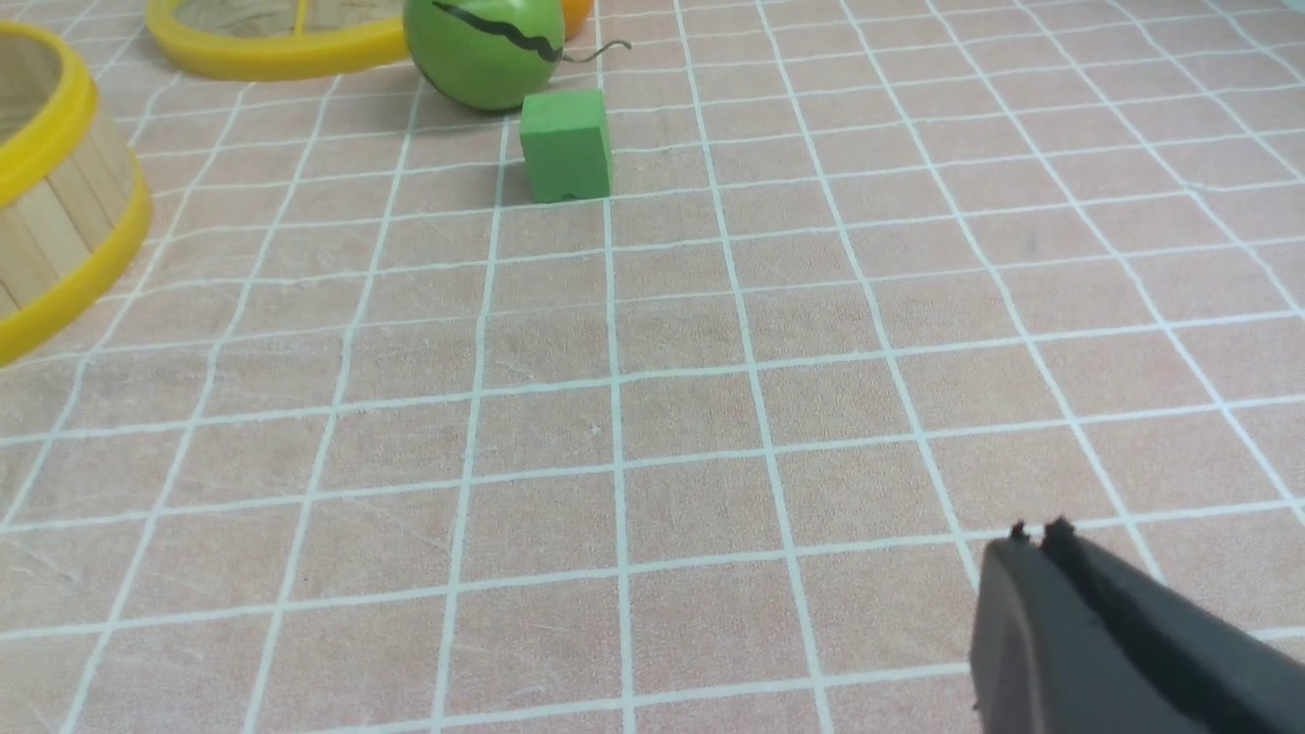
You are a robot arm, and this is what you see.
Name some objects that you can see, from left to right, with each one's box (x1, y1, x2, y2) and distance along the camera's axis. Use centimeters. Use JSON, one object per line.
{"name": "yellow round tray", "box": [0, 21, 152, 366], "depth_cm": 36.3}
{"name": "green watermelon toy", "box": [403, 0, 630, 112], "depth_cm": 43.3}
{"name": "green cube", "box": [520, 89, 612, 203], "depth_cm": 38.8}

